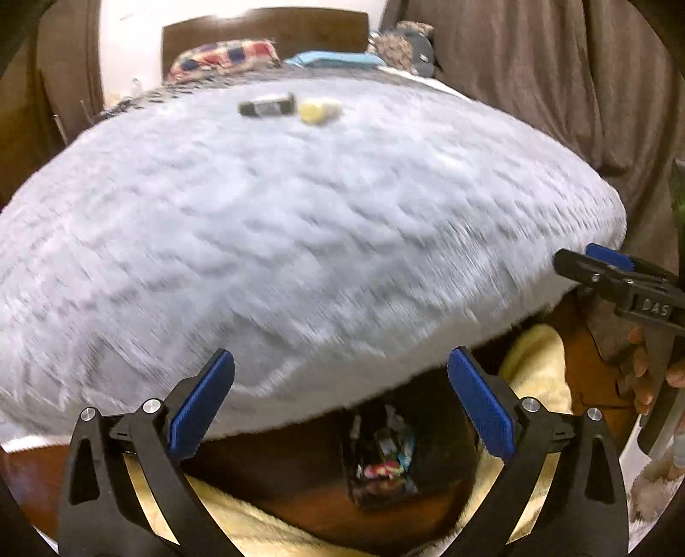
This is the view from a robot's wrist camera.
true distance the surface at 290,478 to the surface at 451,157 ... 584 millimetres
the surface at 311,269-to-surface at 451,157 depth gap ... 86 millimetres
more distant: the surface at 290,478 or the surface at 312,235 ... the surface at 290,478
